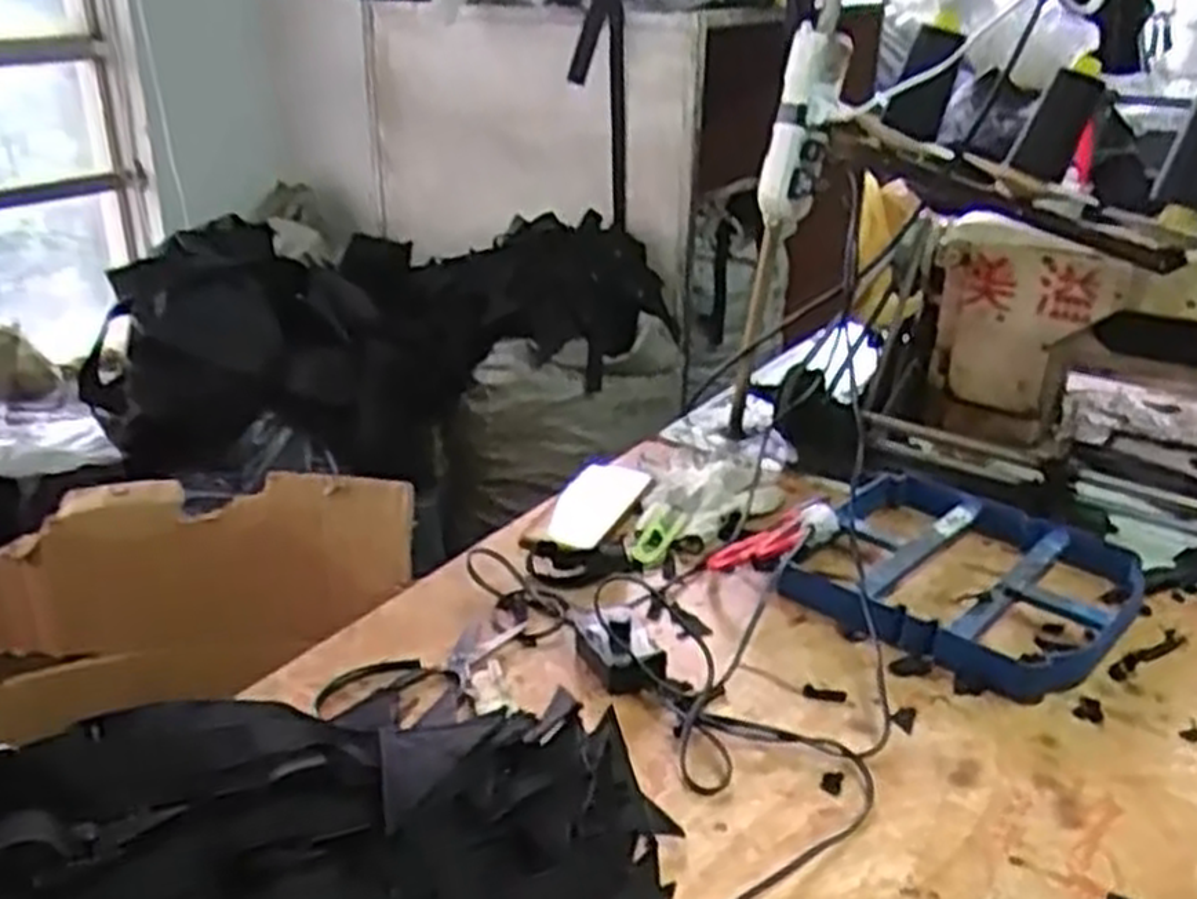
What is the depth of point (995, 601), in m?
0.869
